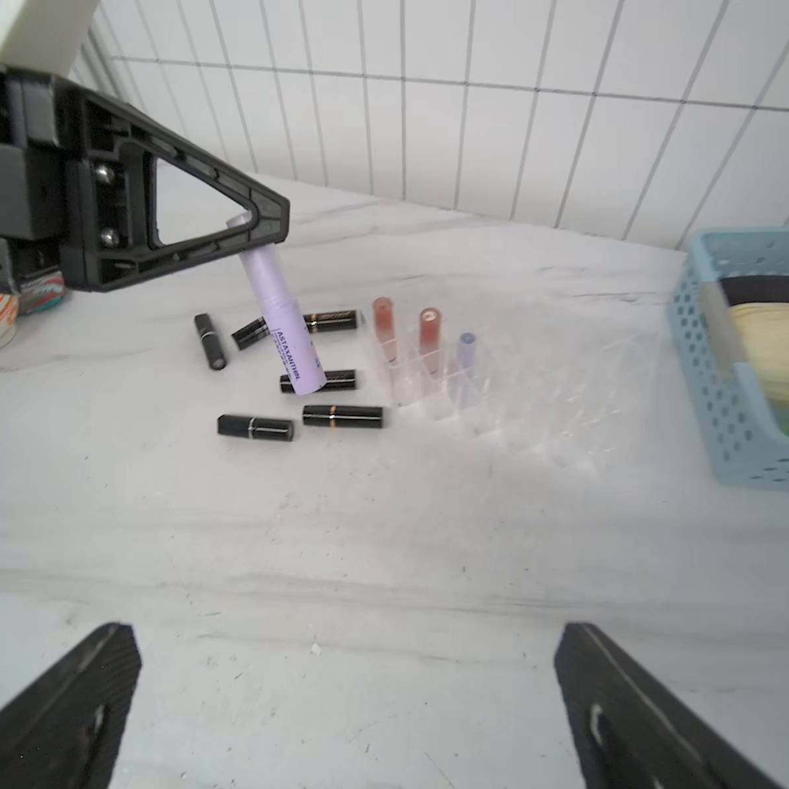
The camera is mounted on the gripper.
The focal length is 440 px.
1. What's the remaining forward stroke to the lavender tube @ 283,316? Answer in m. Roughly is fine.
Roughly 0.15 m ahead of the tips.
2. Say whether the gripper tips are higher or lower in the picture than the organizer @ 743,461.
In the picture, the gripper tips appear lower than the organizer @ 743,461.
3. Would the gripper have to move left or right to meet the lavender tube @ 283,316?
Easy: left.
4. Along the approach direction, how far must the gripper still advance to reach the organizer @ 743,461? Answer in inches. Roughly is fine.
About 9 in, forward only.
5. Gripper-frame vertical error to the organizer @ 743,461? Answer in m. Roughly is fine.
The up/down move of the end effector in its own frame that lines it up with the organizer @ 743,461 is 0.10 m down.
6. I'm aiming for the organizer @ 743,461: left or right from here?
Right, that's it.
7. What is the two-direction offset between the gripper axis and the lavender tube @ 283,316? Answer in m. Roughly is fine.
Move 0.03 m to the left and 0.02 m up.
